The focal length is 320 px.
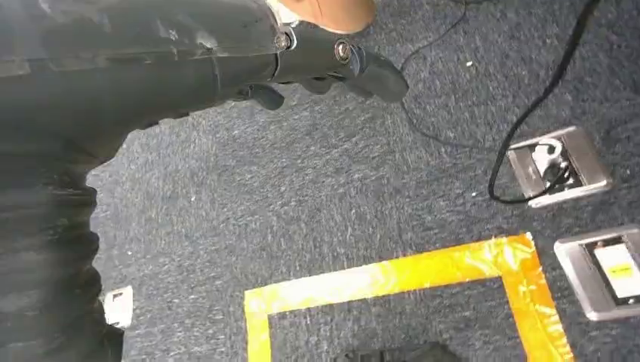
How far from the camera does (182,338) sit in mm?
845

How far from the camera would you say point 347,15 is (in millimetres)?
694

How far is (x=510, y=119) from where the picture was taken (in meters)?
0.609

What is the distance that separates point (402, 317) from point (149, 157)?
0.996m

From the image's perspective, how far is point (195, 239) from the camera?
919 mm

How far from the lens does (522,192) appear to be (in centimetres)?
56.5

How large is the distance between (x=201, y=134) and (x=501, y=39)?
86.1 cm

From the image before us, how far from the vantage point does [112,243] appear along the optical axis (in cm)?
110.4

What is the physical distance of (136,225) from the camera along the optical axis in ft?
3.509

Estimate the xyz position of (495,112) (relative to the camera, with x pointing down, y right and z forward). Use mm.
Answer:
(-135, 332, 626)

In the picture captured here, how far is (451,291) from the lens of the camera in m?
0.572

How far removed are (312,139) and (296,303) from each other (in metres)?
0.394

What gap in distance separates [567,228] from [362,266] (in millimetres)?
362

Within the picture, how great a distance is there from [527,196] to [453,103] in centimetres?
23.7

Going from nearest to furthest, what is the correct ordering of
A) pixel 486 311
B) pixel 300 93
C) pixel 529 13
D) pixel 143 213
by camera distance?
pixel 486 311, pixel 529 13, pixel 300 93, pixel 143 213

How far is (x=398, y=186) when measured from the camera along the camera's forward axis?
2.222 ft

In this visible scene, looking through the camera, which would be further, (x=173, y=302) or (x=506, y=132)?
(x=173, y=302)

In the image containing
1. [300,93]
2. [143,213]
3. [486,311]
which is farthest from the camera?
[143,213]

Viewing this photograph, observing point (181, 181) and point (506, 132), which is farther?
point (181, 181)

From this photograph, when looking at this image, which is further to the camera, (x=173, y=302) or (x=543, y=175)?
(x=173, y=302)

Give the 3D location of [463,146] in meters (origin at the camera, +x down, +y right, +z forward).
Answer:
(-0.069, 0.274, 0.637)

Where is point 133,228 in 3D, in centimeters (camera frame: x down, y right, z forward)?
(15.8, -64.1, 107.0)
